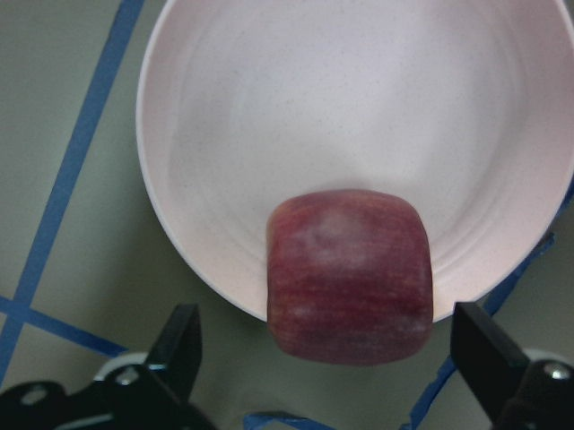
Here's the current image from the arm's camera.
Operator question: is the plate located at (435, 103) on the right of the gripper? Answer yes or no. Answer: Yes
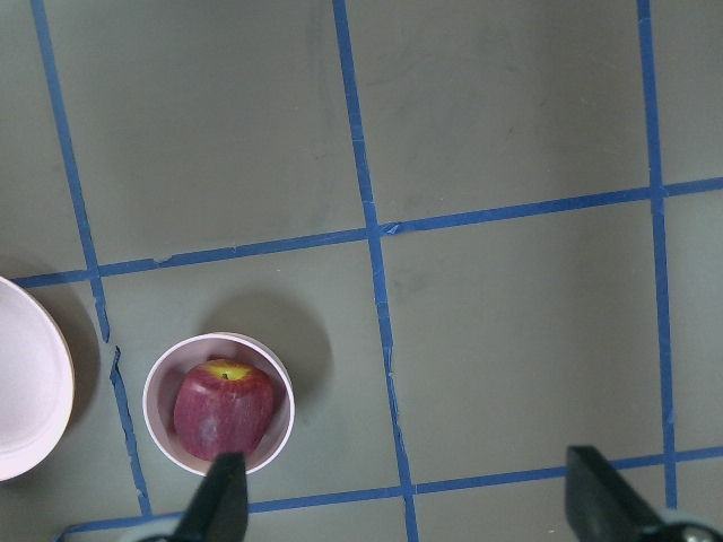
Operator question: is the apple on the right of the gripper? Answer yes or no. Answer: No
